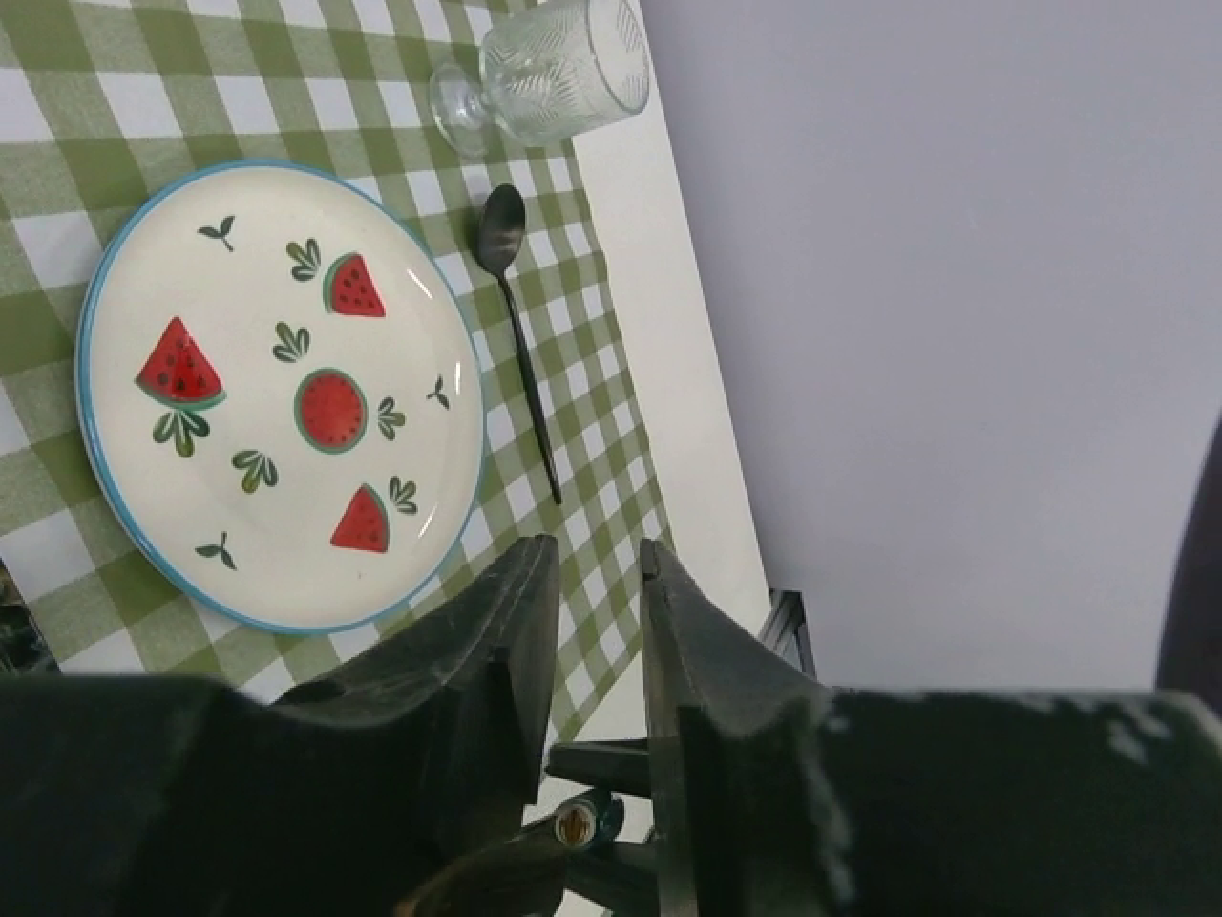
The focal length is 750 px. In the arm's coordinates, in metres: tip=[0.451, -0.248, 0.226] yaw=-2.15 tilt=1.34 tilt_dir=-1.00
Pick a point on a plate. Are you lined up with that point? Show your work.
Plate: at (281, 402)
Where the gripper would land, going straight down: (75, 571)
Gap right in the image ≈ 0.068 m
Gap up in the image ≈ 0.078 m
Image right, in the arm's axes = (cos(yaw), sin(yaw)) = (cos(-2.15), sin(-2.15)) = (-0.547, -0.837)
Image up, in the arm's axes = (-sin(yaw), cos(yaw)) = (0.837, -0.547)
Move = gap right × image right + gap up × image up = 0.068 × (-0.547, -0.837) + 0.078 × (0.837, -0.547) = (0.028, -0.100) m
Goal = tip + move = (0.451, -0.248) + (0.028, -0.100) = (0.479, -0.348) m
Length of the move = √(0.028² + (-0.100)²) = 0.104 m
Lined up (within 0.02 m)? 0.104 ≥ 0.02, so no
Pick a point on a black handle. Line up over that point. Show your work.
Black handle: at (520, 339)
Where the gripper would land, going straight down: (75, 571)
Gap right in the image ≈ 0.232 m
Gap up in the image ≈ 0.162 m
Image right, in the arm's axes = (cos(yaw), sin(yaw)) = (cos(-2.15), sin(-2.15)) = (-0.547, -0.837)
Image up, in the arm's axes = (-sin(yaw), cos(yaw)) = (0.837, -0.547)
Move = gap right × image right + gap up × image up = 0.232 × (-0.547, -0.837) + 0.162 × (0.837, -0.547) = (0.009, -0.283) m
Goal = tip + move = (0.451, -0.248) + (0.009, -0.283) = (0.460, -0.531) m
Length of the move = √(0.009² + (-0.283)²) = 0.283 m
Lined up already (within 0.02 m)? 0.283 ≥ 0.02, so no
